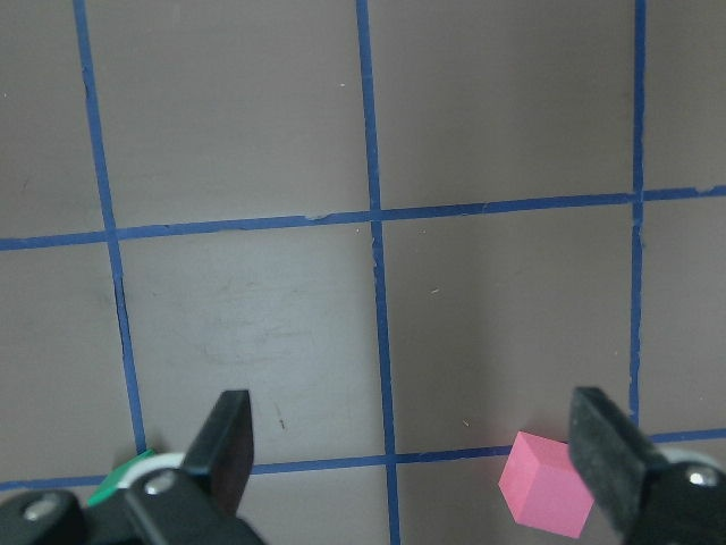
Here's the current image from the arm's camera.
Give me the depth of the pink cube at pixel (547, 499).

18in.

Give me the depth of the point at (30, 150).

18in.

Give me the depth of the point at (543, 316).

19in.

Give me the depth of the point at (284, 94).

18in.

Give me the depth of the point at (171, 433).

20in.

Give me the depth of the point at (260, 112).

18in.

